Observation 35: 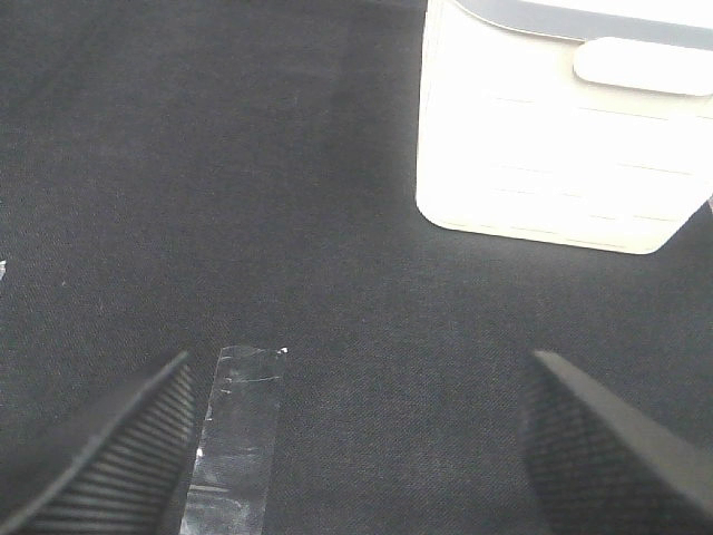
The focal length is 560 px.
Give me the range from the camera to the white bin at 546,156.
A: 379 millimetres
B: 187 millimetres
A
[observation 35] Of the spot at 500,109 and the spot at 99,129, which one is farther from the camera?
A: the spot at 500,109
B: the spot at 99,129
B
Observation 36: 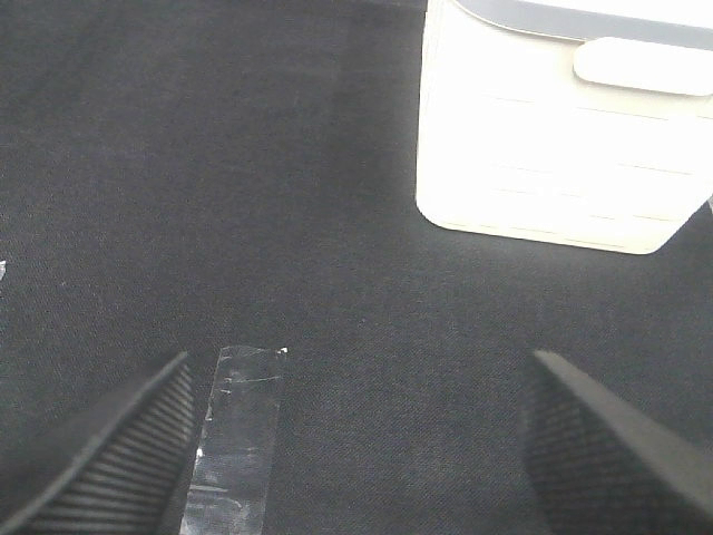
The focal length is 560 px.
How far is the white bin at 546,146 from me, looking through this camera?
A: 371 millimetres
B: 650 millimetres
A
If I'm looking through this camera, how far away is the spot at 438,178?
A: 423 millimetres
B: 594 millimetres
A
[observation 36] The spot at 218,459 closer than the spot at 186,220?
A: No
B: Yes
B
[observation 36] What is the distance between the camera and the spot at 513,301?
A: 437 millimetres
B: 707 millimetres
A
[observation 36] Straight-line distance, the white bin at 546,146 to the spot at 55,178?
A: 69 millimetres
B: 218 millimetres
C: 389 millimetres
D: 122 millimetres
C
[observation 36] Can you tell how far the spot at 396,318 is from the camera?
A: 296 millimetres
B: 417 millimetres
B
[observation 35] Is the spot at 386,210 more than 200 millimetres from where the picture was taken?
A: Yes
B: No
A
